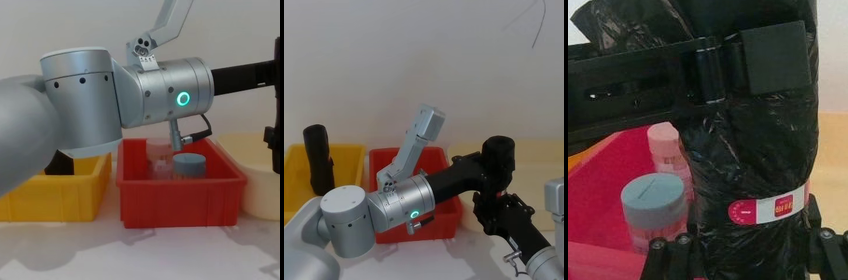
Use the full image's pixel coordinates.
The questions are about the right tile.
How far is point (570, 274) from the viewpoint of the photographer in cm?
28.2

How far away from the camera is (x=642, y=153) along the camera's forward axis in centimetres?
46.5

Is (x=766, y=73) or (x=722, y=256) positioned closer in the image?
(x=766, y=73)

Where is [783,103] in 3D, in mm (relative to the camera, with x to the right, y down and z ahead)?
(23, -12, 113)

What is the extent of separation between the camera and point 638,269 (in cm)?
24.0

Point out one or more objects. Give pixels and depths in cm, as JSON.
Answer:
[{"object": "red label", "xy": [767, 208], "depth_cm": 12.9}, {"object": "pink bottle", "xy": [665, 142], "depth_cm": 36.9}]

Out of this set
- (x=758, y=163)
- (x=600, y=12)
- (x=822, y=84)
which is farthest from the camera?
(x=822, y=84)

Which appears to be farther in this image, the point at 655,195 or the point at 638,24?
the point at 655,195

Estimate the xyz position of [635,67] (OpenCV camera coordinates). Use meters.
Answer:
(-0.020, -0.020, 0.103)

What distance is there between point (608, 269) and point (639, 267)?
23 millimetres

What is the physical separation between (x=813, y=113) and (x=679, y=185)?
0.189m

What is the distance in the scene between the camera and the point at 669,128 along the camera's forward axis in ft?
1.279

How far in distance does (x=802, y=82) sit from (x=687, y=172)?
28.8 cm

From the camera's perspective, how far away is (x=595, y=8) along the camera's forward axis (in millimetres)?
99

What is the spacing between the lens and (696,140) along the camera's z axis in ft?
0.391

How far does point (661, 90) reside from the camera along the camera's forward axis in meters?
0.106

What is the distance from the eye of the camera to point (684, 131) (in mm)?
120

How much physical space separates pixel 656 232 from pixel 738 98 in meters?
0.195
